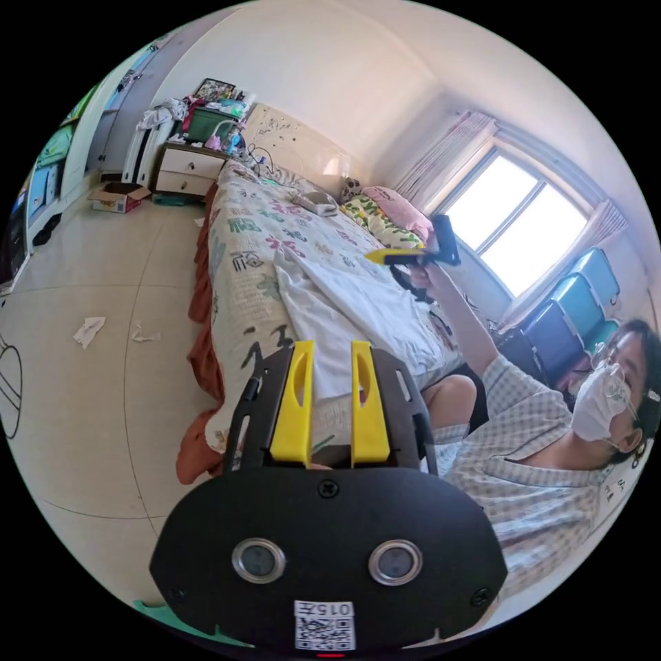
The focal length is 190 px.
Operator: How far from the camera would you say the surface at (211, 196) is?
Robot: roughly 1.04 metres
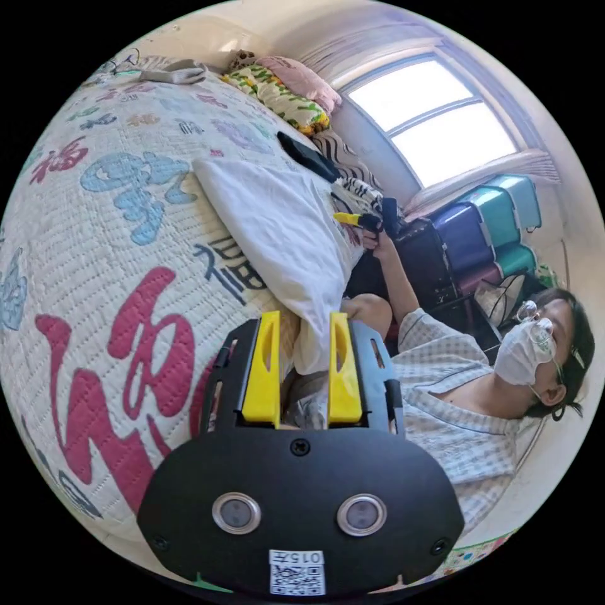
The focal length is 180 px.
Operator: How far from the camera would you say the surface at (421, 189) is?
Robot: roughly 1.16 metres
